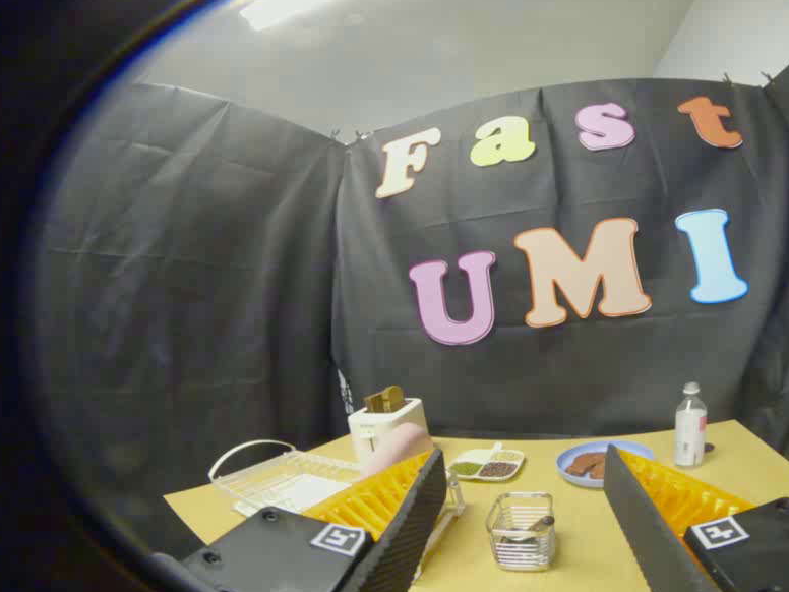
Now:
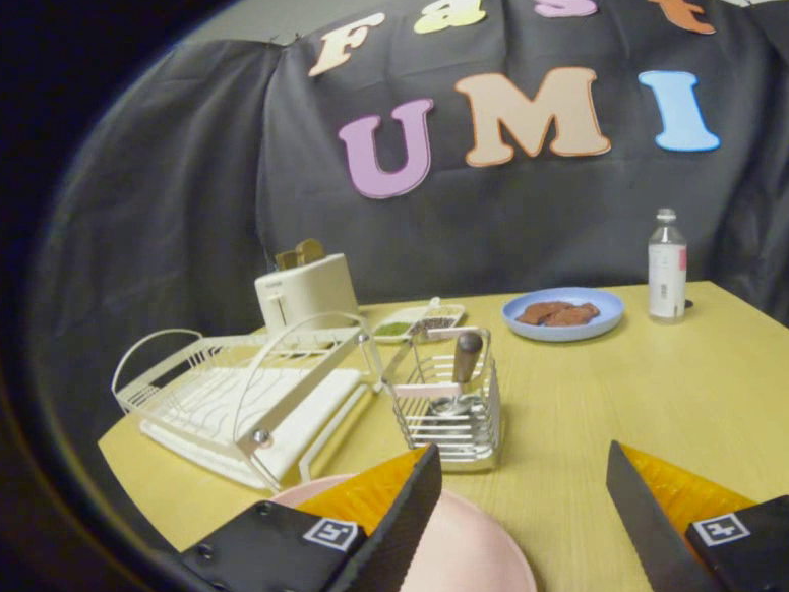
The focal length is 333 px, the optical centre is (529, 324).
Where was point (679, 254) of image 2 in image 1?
[700, 420]
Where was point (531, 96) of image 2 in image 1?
[581, 254]
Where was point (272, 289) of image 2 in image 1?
[366, 429]
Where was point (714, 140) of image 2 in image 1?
[743, 286]
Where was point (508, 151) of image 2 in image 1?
[562, 312]
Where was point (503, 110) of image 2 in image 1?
[557, 271]
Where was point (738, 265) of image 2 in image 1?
[762, 401]
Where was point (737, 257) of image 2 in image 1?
[761, 394]
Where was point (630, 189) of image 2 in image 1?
[668, 344]
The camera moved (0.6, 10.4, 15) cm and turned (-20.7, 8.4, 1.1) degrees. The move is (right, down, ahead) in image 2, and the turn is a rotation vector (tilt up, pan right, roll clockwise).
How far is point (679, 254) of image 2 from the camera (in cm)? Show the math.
Match in image 1: (700, 420)
Lens distortion: too large to triangulate
Depth by eye ≈ 44.3 cm
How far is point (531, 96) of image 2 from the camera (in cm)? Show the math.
Match in image 1: (581, 254)
Lens distortion: too large to triangulate
Depth by eye ≈ 61.3 cm
